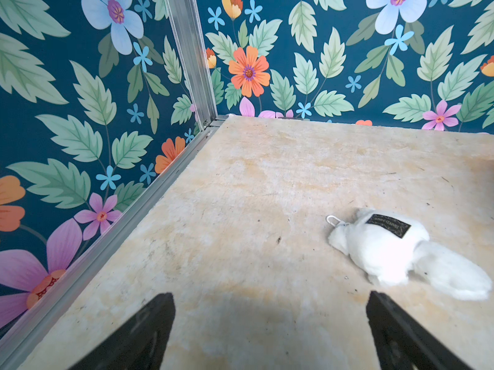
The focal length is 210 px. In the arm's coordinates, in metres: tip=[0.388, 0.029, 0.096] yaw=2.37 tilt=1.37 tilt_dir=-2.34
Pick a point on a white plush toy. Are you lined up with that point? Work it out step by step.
White plush toy: at (398, 252)
Spot straight below the gripper: (278, 359)
Offset right in the image ≈ 0.094 m
Offset up in the image ≈ 0.052 m
Image right, in the arm's axes = (cos(yaw), sin(yaw)) = (cos(2.37), sin(2.37)) = (-0.717, 0.697)
Image up, in the arm's axes = (-sin(yaw), cos(yaw)) = (-0.697, -0.717)
Move = offset right × image right + offset up × image up = 0.094 × (-0.717, 0.697) + 0.052 × (-0.697, -0.717) = (-0.104, 0.028) m
Target = tip + move = (0.388, 0.029) + (-0.104, 0.028) = (0.284, 0.057) m
Length of the move = √((-0.104)² + 0.028²) = 0.108 m
Lined up (within 0.02 m)? 0.108 ≥ 0.02, so no
